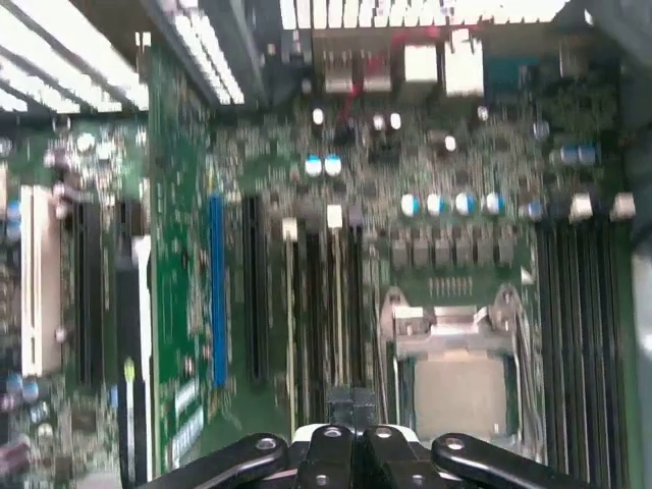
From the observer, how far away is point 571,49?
0.587ft

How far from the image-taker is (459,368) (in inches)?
7.53

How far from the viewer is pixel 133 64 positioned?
154 mm

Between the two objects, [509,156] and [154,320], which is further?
[509,156]

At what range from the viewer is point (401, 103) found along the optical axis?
197 millimetres

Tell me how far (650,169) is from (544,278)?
69 mm

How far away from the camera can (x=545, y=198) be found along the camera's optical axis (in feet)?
0.66

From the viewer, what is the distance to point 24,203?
186 millimetres

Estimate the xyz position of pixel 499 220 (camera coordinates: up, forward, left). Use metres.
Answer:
(0.015, 0.200, -0.087)

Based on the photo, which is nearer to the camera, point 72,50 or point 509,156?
point 72,50

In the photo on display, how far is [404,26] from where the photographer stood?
6.59 inches

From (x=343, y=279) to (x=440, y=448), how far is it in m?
0.10

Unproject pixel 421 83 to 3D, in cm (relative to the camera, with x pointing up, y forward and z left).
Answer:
(7.4, 17.8, -4.3)

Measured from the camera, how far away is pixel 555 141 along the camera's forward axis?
20.2 cm

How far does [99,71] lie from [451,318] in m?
0.19

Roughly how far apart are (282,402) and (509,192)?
153 mm

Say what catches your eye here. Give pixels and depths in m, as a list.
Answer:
- socket (458, 378): 0.191 m

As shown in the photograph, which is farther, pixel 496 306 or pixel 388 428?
pixel 496 306
